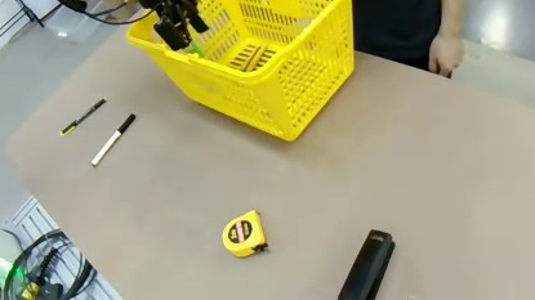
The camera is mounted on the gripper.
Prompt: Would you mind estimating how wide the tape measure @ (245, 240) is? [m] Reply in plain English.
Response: The estimated width of the tape measure @ (245, 240) is 0.057 meters.

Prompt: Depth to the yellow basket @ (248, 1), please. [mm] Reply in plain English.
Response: From the viewpoint of this photo, the yellow basket @ (248, 1) is 881 millimeters away.

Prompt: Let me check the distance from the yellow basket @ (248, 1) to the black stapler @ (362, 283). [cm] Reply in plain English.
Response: The distance from the yellow basket @ (248, 1) to the black stapler @ (362, 283) is 59.5 centimeters.

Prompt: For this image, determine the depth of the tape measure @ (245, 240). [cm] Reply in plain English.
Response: The tape measure @ (245, 240) is at a depth of 65.6 centimeters.

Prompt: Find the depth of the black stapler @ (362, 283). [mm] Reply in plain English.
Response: The black stapler @ (362, 283) is at a depth of 544 millimeters.

